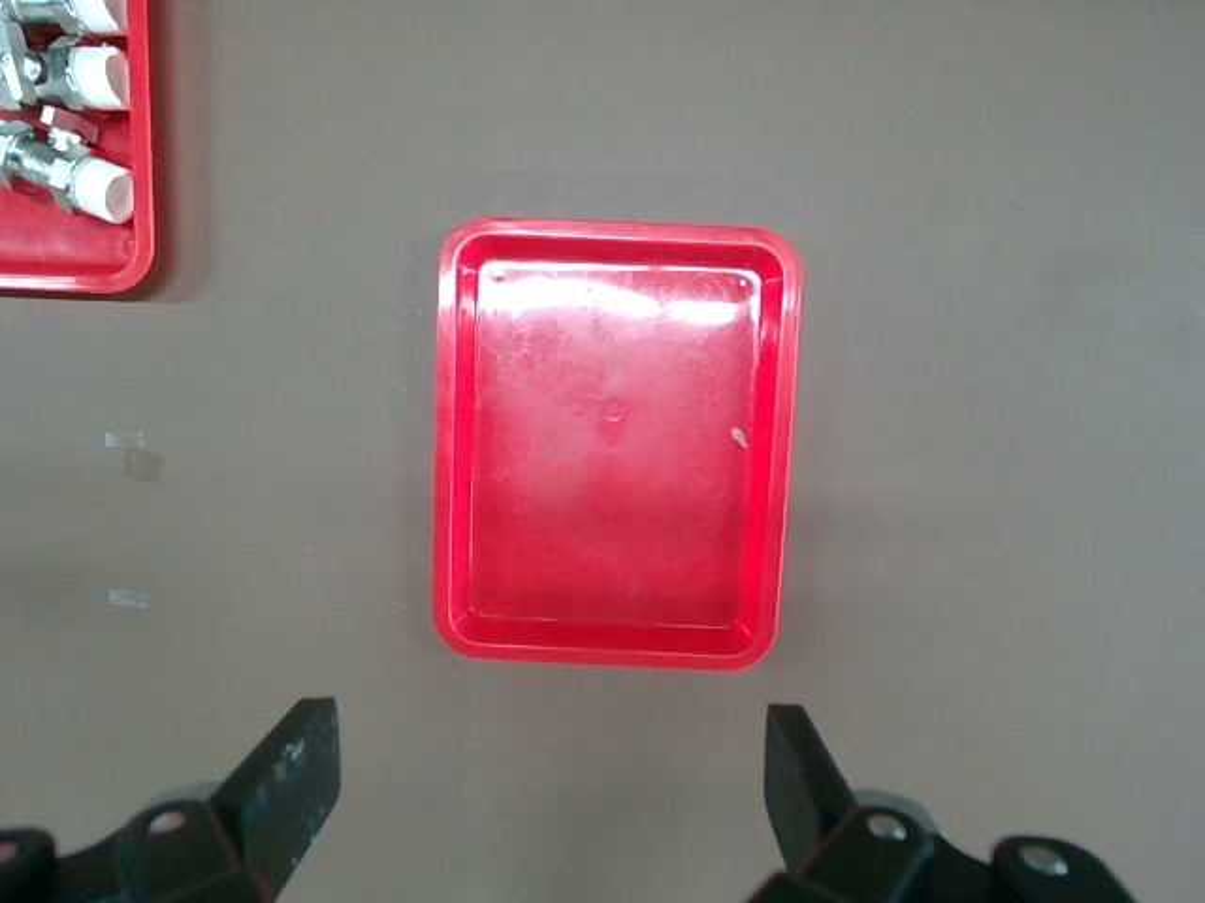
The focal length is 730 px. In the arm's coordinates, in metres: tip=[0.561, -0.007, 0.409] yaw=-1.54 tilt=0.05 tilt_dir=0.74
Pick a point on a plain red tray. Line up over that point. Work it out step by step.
Plain red tray: at (616, 399)
Going straight down, the gripper lands at: (605, 487)
Offset right in the picture ≈ 0.009 m
Offset up in the picture ≈ 0.069 m
Picture right, in the arm's axes = (cos(yaw), sin(yaw)) = (cos(-1.54), sin(-1.54)) = (0.031, -1.000)
Picture up, in the arm's axes = (-sin(yaw), cos(yaw)) = (1.000, 0.031)
Move = offset right * picture right + offset up * picture up = 0.009 * (0.031, -1.000) + 0.069 * (1.000, 0.031) = (0.069, -0.007) m
New position = tip + move = (0.561, -0.007) + (0.069, -0.007) = (0.630, -0.014) m
Length of the move = sqrt(0.069^2 + (-0.007)^2) = 0.069 m
Lined up to begin with (within 0.02 m)? 0.069 >= 0.02, so no
